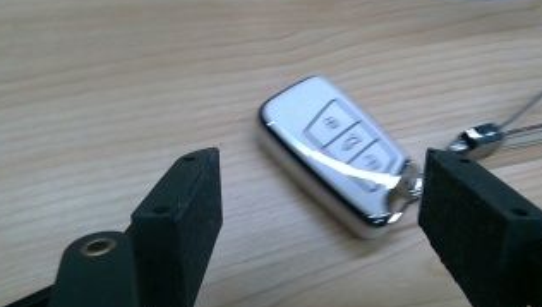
the point at [47, 223] z-depth:
0.133 meters
the point at [47, 11] depth value:
0.193 meters
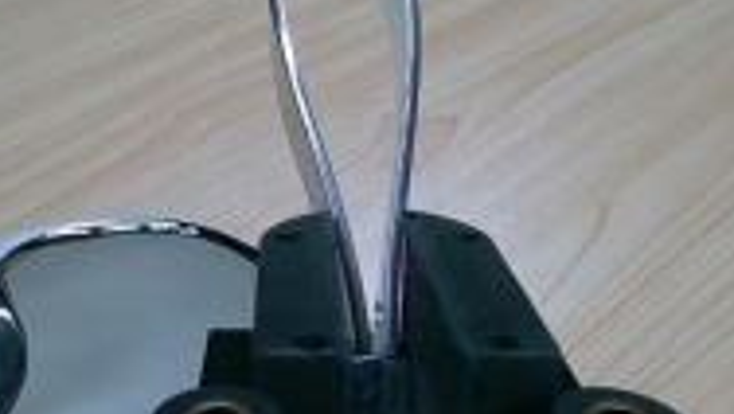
the point at [310, 302] z-depth:
0.088 meters
the point at [17, 220] depth value:
0.275 meters
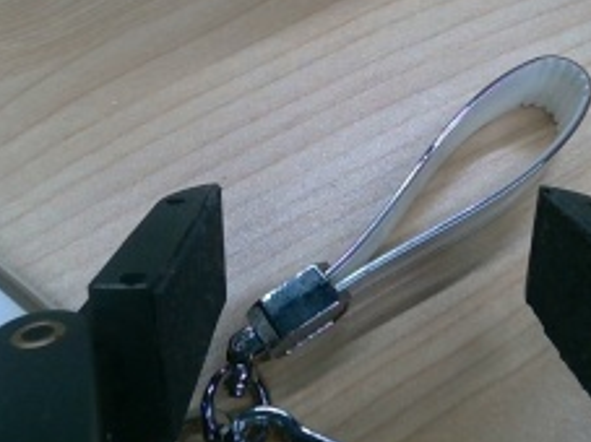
the point at [219, 354] z-depth:
0.113 meters
the point at [201, 206] depth value:
0.090 meters
